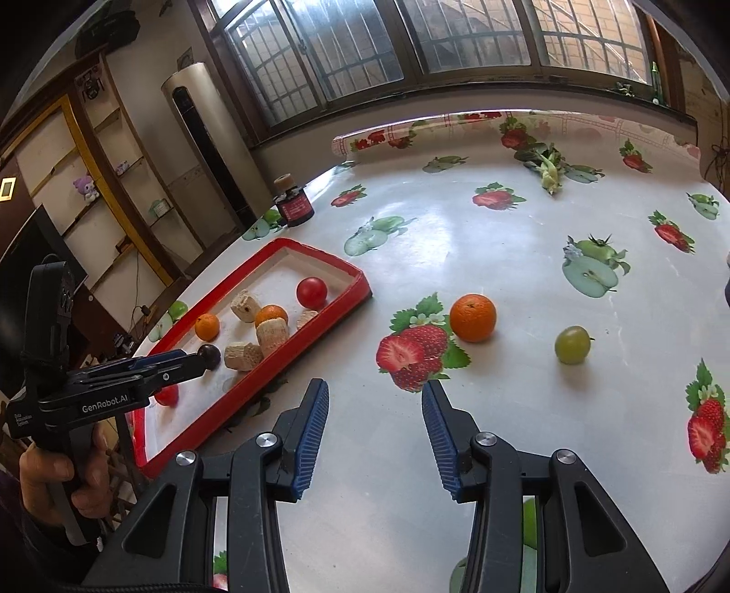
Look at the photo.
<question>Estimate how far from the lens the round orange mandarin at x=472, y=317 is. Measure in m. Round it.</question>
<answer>0.19 m or so.</answer>
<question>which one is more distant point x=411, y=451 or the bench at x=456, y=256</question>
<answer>Probably the bench at x=456, y=256.</answer>
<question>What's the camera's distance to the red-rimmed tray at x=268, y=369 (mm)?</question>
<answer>220 mm, roughly.</answer>
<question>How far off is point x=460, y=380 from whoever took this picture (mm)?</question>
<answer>It's about 188 mm away.</answer>
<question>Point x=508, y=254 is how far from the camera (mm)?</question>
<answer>That's 256 mm.</answer>
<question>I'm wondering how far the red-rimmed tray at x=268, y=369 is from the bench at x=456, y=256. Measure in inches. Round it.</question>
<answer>About 8 in.</answer>
